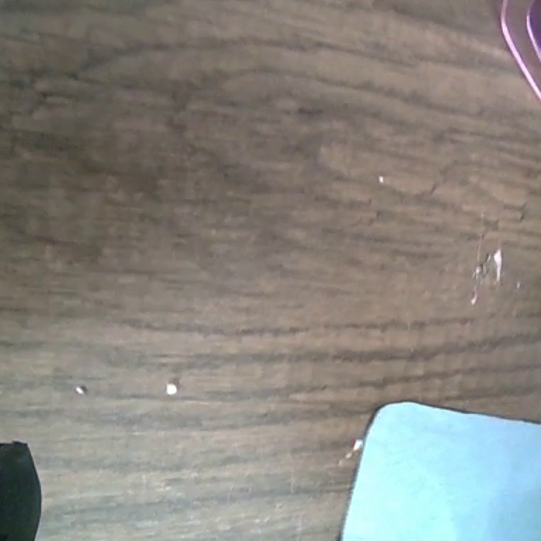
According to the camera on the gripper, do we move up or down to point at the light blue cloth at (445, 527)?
down
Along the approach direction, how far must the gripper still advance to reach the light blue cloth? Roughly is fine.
3 in
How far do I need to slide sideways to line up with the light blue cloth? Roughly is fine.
2 in right
